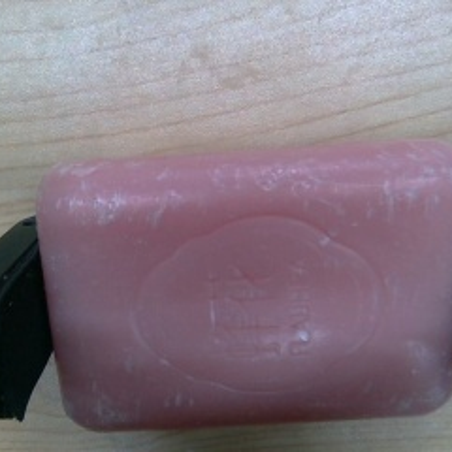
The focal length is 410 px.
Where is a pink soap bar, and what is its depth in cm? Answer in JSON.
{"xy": [255, 272], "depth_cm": 6.9}
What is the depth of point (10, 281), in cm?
6.9
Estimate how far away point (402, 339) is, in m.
0.073
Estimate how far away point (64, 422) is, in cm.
10.8
